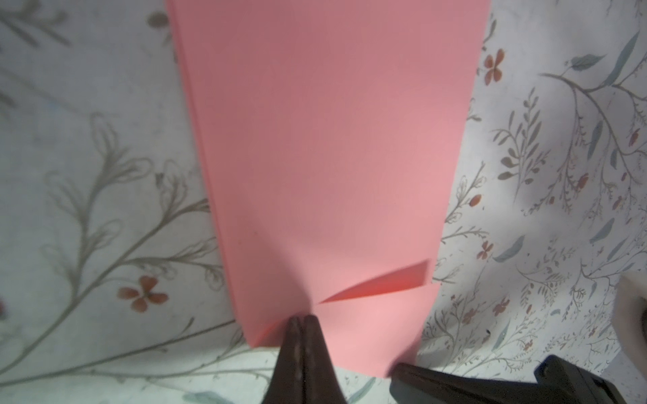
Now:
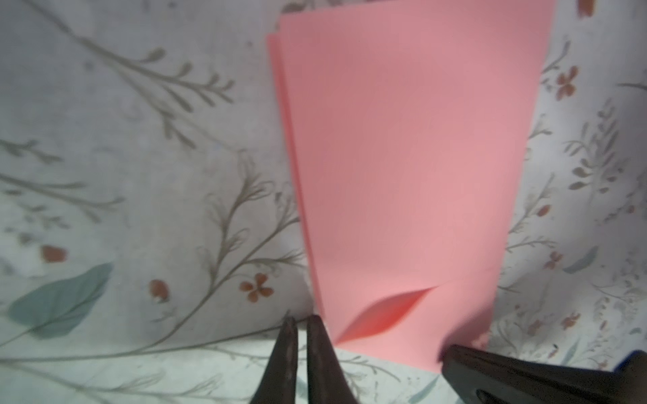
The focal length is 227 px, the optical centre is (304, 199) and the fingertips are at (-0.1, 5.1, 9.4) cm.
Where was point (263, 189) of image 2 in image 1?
[135, 168]
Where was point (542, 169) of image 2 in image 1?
[472, 158]
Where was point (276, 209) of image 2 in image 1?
[158, 195]
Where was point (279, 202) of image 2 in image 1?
[162, 186]
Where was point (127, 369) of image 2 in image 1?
out of view
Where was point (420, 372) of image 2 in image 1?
[358, 371]
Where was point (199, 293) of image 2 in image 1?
[56, 305]
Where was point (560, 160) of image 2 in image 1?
[489, 148]
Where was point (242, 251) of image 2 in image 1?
[116, 249]
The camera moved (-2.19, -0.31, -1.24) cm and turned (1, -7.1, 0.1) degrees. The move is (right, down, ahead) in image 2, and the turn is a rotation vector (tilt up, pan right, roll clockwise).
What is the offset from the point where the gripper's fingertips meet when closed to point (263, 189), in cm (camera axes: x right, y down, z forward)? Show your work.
Same point in image 1: (135, 168)
Lens distortion: small
Corrected for the turn = (135, 168) rotated by (-1, 7.1, -0.1) degrees = (175, 175)
Parallax in x = 175 − 263 = -88 px
Pixels from centre = 175 − 304 = -129 px
Depth = (focal length × move right − pixels from centre × move ahead) ÷ parallax = (227 × (-2.19) − (-129) × (-1.24)) ÷ (-88) = (-497.13 − 159.96) ÷ (-88) = -657.09 ÷ (-88) = 7.5 cm
Right of the camera = (x − centre x) × depth ÷ focal length = (263 − 304) × 7.5 ÷ 227 = -1.4 cm
Down from the camera = (y − centre y) × depth ÷ focal length = (189 − 199) × 7.5 ÷ 227 = -0.3 cm
Offset = (right, down, depth) − fingertips = (-1.4, -0.3, 7.5) − (-0.1, 5.1, 9.4) = (-1.3, -5.4, -1.9) cm
Between the fingers? no
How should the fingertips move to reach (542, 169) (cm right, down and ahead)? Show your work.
Same point in image 1: (472, 158)
Lens distortion: small
Corrected for the turn = (472, 158) rotated by (-1, 7.1, -0.1) degrees = (519, 157)
Parallax in x = 519 − 542 = -23 px
Pixels from centre = 519 − 304 = 215 px
Depth = (focal length × move right − pixels from centre × move ahead) ÷ parallax = (227 × (-2.19) − 215 × (-1.24)) ÷ (-23) = (-497.13 − (-266.6)) ÷ (-23) = -230.53 ÷ (-23) = 10.0 cm
Right of the camera ≈ 10.6 cm
Down from the camera ≈ -1.2 cm
Offset = (right, down, depth) − fingertips = (10.6, -1.2, 10.0) − (-0.1, 5.1, 9.4) = (10.7, -6.3, 0.6) cm
Between the fingers? no
